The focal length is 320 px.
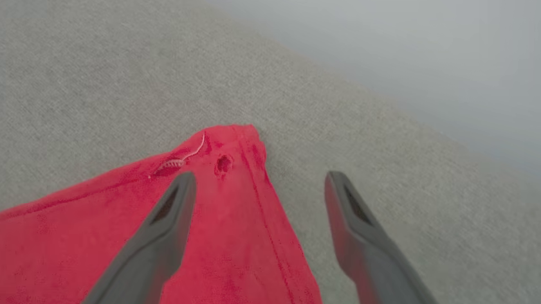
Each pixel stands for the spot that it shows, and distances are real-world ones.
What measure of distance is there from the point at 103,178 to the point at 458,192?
270 mm

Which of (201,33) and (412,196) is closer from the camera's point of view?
(412,196)

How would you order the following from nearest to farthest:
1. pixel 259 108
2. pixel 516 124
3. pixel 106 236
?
pixel 106 236
pixel 259 108
pixel 516 124

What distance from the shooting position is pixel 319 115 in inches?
10.91

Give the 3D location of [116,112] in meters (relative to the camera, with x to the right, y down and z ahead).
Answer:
(-0.131, -0.034, 0.261)

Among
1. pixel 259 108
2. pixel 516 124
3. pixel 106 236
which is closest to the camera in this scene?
pixel 106 236

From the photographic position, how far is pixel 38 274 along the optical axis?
205mm

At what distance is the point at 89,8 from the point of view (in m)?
0.32

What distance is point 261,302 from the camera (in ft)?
0.68

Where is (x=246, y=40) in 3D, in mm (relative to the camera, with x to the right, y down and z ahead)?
(-25, -115, 316)

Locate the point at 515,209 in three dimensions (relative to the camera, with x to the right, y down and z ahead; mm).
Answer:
(187, 43, 254)

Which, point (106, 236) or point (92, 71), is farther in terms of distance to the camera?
point (92, 71)

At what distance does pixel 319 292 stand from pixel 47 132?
0.793 feet

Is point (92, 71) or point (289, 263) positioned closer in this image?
point (289, 263)

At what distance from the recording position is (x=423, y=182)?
10.07 inches

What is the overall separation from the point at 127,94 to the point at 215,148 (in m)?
0.10

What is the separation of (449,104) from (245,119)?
26.7cm

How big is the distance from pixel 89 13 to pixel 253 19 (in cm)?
22.3

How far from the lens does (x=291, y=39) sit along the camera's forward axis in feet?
1.46

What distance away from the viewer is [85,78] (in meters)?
0.28

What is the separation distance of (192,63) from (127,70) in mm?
60

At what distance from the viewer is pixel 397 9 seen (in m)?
0.33

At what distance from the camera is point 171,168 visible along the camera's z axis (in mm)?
238
